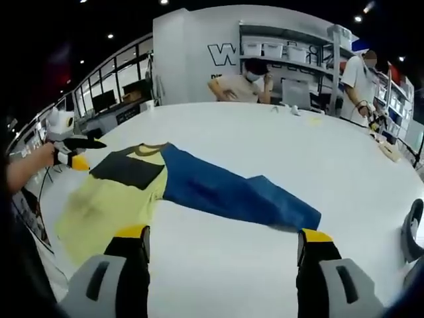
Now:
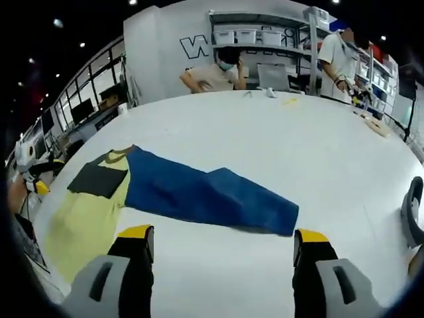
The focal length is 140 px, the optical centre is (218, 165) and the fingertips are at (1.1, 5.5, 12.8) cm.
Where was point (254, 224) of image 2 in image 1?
[287, 224]
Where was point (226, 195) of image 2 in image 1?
[265, 198]
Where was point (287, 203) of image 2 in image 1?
[312, 210]
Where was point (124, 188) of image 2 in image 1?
[161, 182]
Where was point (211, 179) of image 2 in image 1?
[251, 184]
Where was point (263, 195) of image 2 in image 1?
[293, 202]
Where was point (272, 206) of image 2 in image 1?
[300, 211]
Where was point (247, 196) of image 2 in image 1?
[281, 201]
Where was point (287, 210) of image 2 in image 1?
[312, 216]
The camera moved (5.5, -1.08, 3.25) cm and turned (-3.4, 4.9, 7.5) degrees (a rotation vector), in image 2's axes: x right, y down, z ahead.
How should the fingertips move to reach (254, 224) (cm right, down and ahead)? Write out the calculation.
Same point in image 1: (287, 224)
Lens distortion: too large to triangulate
Depth by eye ≈ 17.3 cm
Right of the camera ≈ 4.8 cm
Down from the camera ≈ 8.0 cm
Offset = (right, down, depth) - fingertips = (4.8, 8.0, 17.3) - (1.1, 5.5, 12.8) = (3.7, 2.5, 4.5) cm
If I closed now, would that point be between the fingertips? no
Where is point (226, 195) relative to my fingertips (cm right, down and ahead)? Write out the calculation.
Same point in image 1: (265, 198)
Lens distortion: too large to triangulate
Depth by eye ≈ 20.8 cm
Right of the camera = (x - centre x) * depth / focal length = (226 - 218) * 20.8 / 140 = 1.2 cm
Down from the camera = (y - centre y) * depth / focal length = (195 - 165) * 20.8 / 140 = 4.5 cm
Offset = (right, down, depth) - fingertips = (1.2, 4.5, 20.8) - (1.1, 5.5, 12.8) = (0.1, -1.0, 8.0) cm
If I closed now, would that point be between the fingertips? no
